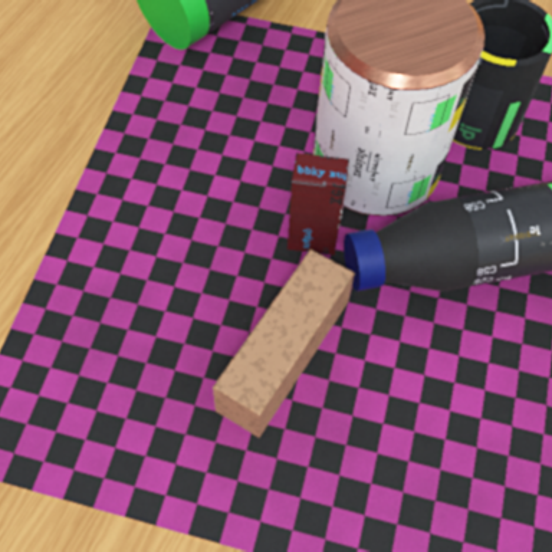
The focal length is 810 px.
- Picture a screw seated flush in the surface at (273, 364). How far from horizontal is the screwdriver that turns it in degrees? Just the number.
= 90
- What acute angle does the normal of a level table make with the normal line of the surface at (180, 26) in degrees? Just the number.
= 90
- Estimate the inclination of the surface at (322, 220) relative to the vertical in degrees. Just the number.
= 0
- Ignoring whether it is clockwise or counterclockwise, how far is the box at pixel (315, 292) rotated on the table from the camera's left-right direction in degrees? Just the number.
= 58
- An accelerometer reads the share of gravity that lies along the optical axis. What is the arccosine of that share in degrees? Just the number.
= 30
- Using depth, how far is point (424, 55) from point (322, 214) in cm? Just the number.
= 9
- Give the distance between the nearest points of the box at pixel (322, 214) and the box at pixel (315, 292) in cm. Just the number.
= 2
